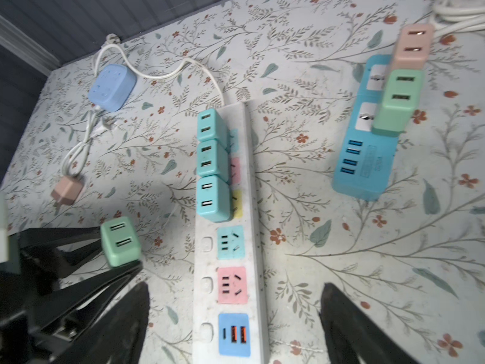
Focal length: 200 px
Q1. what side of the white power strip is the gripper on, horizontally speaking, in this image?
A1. Left.

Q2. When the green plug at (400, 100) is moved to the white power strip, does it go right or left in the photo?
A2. Left.

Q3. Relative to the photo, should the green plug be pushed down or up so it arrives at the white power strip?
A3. Down.

